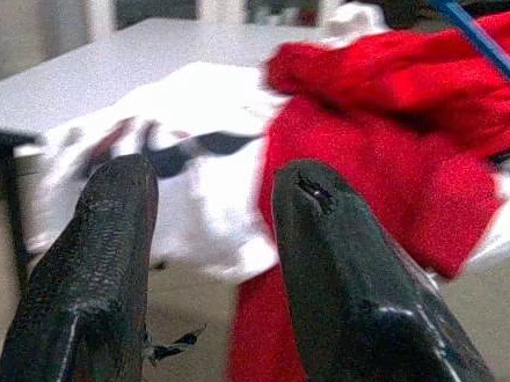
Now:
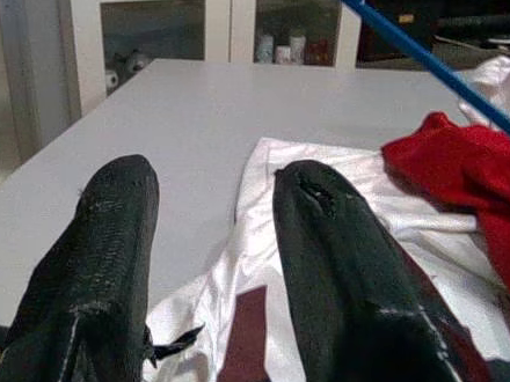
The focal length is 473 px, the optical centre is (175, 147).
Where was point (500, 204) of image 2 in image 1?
[307, 88]
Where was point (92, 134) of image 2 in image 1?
[79, 60]
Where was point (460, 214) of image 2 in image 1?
[288, 98]
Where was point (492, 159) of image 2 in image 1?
[304, 60]
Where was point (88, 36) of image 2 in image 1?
[101, 0]
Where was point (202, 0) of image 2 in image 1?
out of view
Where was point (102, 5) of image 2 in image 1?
out of view
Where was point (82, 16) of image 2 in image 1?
out of view
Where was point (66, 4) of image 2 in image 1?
out of view
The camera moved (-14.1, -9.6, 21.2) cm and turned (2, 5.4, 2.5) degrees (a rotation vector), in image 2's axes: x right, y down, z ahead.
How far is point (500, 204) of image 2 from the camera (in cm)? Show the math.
Match in image 1: (307, 88)
Lens distortion: small
Without the rotation = (307, 88) rotated by (-2, -5.4, -2.5) degrees = (257, 101)
Disparity in x = 257 - 500 = -243 px
Pixels from centre = 257 - 175 = 82 px
Depth = (focal length × move right - pixels from centre × move ahead) / disparity = (473 × (-14.1) - 82 × 21.2) / (-243) = (-6669.3 - 1738.4) / (-243) = -8407.7 / (-243) = 34.6 cm
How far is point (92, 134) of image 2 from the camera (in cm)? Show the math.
Match in image 1: (79, 60)
Lens distortion: small
Without the rotation = (79, 60) rotated by (-2, -5.4, -2.5) degrees = (29, 80)
Disparity in x = 29 - 92 = -63 px
Pixels from centre = 29 - 175 = -146 px
Depth = (focal length × move right - pixels from centre × move ahead) / disparity = (473 × (-14.1) - (-146) × 21.2) / (-63) = (-6669.3 - (-3095.2)) / (-63) = -3574.1 / (-63) = 56.7 cm
